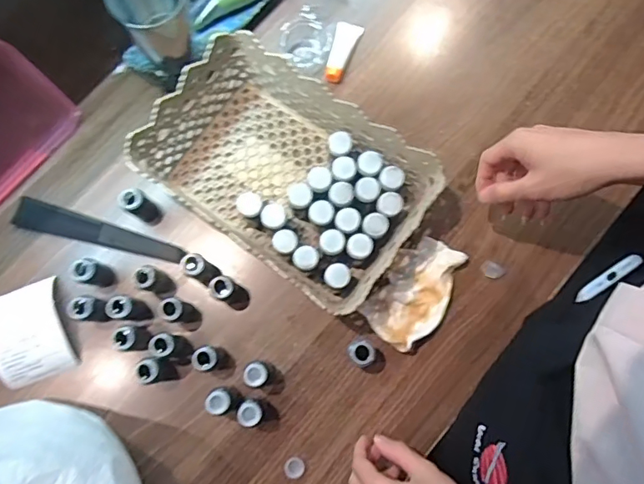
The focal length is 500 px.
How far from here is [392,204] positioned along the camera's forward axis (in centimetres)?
53.8

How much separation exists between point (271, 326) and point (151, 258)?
16.6cm

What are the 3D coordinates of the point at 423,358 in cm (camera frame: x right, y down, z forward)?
(11.5, 13.2, 56.9)

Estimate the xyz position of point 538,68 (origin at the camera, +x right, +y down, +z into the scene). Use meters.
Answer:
(0.277, -0.222, 0.639)

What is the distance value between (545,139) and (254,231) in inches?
12.91

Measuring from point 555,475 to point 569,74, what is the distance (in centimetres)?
49.2

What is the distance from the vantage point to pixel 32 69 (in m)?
0.53

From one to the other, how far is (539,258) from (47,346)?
0.57 m

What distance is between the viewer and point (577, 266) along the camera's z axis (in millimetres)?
584

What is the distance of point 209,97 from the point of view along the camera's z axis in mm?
598

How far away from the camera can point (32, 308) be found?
1.874ft

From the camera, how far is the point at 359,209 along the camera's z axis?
1.809 ft

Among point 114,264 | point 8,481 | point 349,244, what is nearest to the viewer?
point 8,481

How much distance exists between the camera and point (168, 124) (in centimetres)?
56.8

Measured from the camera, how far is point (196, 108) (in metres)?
0.59

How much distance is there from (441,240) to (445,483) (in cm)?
26.2

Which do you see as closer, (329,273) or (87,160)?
(329,273)

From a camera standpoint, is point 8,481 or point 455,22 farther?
point 455,22

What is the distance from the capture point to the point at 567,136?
42.9cm

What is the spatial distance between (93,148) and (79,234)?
0.373ft

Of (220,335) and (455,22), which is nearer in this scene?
(220,335)

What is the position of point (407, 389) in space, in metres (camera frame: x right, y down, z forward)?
(0.096, 0.166, 0.562)

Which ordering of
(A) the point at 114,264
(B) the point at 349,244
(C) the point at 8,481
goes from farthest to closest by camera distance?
(A) the point at 114,264
(B) the point at 349,244
(C) the point at 8,481
